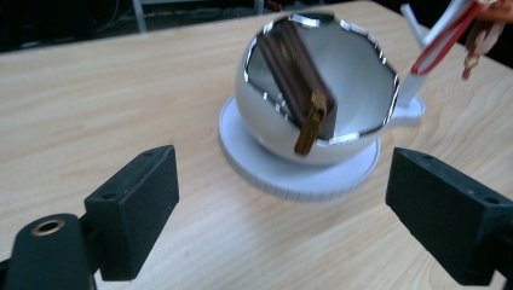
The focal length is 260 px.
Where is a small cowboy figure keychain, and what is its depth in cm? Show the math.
Pixel: (494, 17)
Endpoints: (472, 27), (493, 44)
Size in pixels = sqrt((493 - 472)^2 + (44 - 27)^2) = 27 px
Actual size ≈ 2.4 cm
Distance = focal length * actual size / size in pixels = 260 * 2.4 / 27 = 23.1 cm
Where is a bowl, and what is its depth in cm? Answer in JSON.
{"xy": [361, 77], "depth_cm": 25.1}
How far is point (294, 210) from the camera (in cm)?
22.7
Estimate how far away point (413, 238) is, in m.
0.219
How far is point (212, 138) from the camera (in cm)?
27.5
